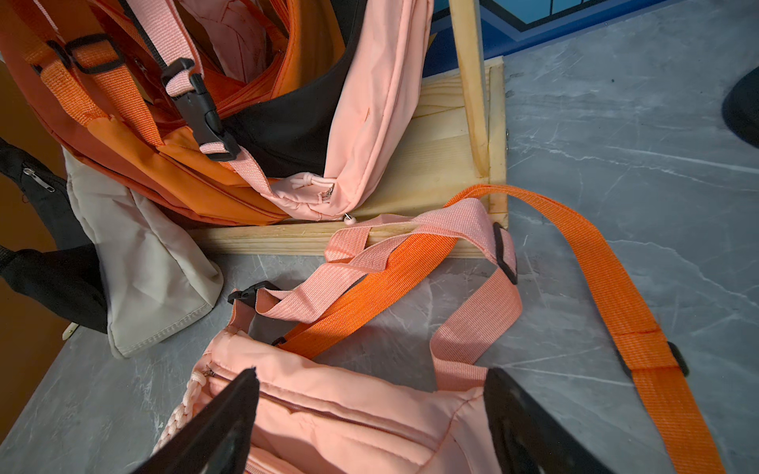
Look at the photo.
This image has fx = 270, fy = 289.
sideways offset the orange strap located at (x=639, y=338) vs gripper
Answer:
18.2 cm to the right
Along the approach direction, how far must the gripper still advance to reach the orange strap located at (x=639, y=338)?
Answer:
7.1 cm
